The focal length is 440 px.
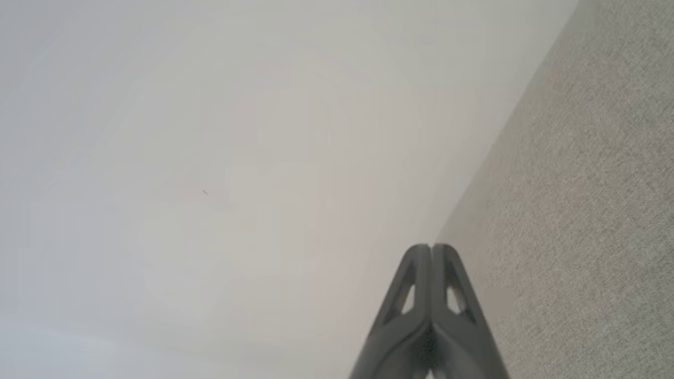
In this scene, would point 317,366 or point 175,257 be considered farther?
point 317,366

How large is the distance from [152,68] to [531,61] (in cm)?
51.1

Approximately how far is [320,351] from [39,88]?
0.776 metres

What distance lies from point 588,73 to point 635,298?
0.150m

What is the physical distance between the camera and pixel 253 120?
0.688m

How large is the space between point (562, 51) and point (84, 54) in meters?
0.589

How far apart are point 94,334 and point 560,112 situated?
103.5cm

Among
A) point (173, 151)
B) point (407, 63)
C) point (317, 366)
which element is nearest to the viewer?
point (407, 63)

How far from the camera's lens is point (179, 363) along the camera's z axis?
1093 mm

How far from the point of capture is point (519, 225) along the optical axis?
0.283 meters

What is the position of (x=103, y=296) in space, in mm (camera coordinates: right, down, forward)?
(-445, 206, 945)

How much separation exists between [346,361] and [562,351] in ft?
3.174

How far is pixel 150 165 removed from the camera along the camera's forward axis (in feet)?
2.486

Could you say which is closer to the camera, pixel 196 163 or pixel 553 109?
pixel 553 109

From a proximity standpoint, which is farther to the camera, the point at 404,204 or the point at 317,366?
the point at 317,366

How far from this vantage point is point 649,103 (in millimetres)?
185

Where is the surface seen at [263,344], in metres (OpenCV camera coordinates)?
(-0.167, 0.367, 1.091)

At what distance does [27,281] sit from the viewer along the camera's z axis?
924mm

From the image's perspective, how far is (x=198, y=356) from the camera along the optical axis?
42.61 inches

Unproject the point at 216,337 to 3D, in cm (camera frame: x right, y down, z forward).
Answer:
(-25.9, 32.8, 103.9)

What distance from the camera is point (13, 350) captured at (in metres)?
0.924

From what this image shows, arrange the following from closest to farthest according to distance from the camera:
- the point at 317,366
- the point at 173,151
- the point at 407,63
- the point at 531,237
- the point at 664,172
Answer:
the point at 664,172, the point at 531,237, the point at 407,63, the point at 173,151, the point at 317,366

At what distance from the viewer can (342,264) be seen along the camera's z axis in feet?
2.904
